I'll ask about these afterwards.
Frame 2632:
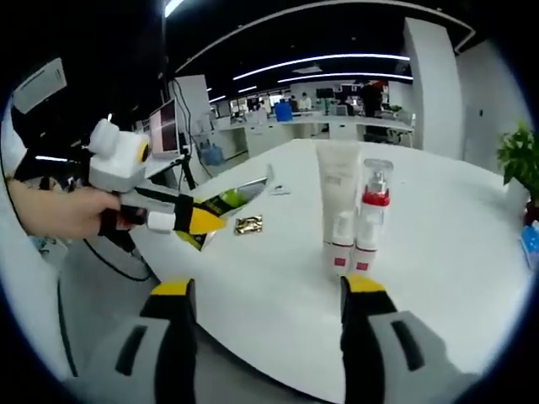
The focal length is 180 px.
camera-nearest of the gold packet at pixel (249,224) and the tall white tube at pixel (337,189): the tall white tube
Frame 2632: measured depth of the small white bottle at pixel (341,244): 7.6 inches
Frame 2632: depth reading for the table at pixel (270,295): 9.2 inches
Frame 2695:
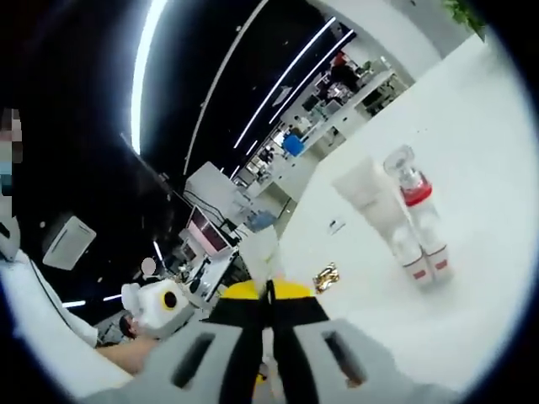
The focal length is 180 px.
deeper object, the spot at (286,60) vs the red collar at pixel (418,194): the spot at (286,60)
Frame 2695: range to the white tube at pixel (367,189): 6.6 inches
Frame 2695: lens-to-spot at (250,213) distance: 153.0 inches
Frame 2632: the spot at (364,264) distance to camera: 7.3 inches
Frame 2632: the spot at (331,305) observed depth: 7.9 inches
